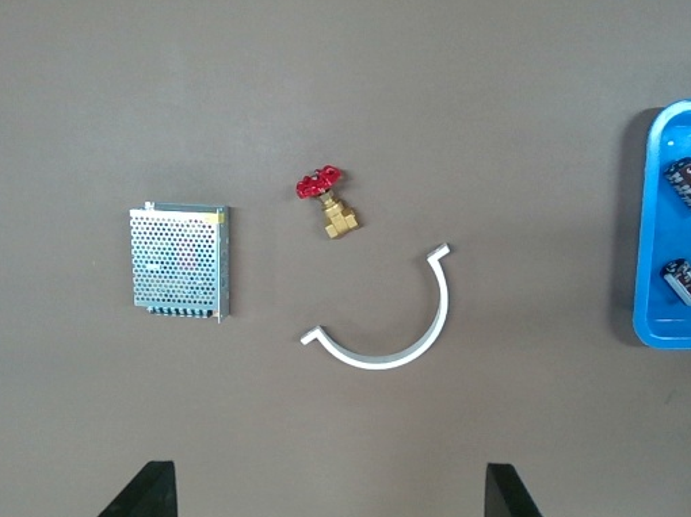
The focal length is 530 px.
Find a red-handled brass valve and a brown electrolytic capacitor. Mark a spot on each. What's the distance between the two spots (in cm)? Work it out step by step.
Red-handled brass valve: pixel (315, 186), depth ~ 54.9 cm
Brown electrolytic capacitor: pixel (686, 176), depth ~ 53.8 cm
Offset across the image ~ 38.4 cm
Depth offset = 54.9 - 53.8 = 1.1 cm
Distance = sqrt(offset across the image**2 + depth offset**2) = sqrt(38.4**2 + 1.1**2) = 38.4 cm
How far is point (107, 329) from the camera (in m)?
0.64
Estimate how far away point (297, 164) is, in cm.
58.4
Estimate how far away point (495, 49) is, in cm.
54.8
